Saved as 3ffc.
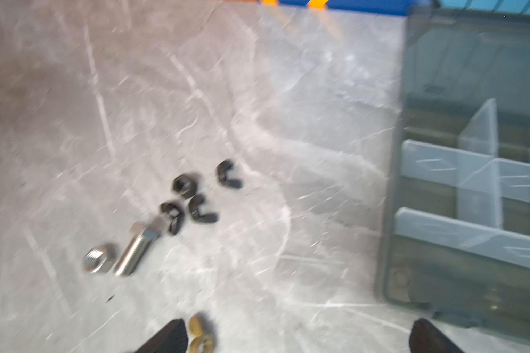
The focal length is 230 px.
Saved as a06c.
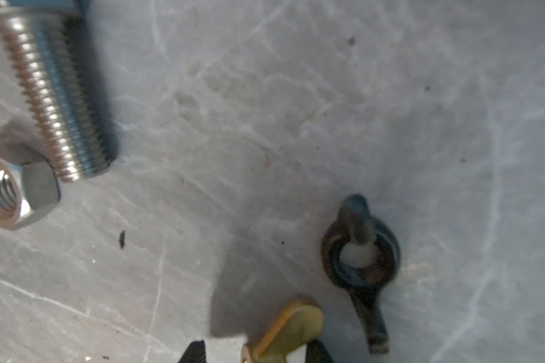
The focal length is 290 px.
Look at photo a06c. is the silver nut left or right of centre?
left
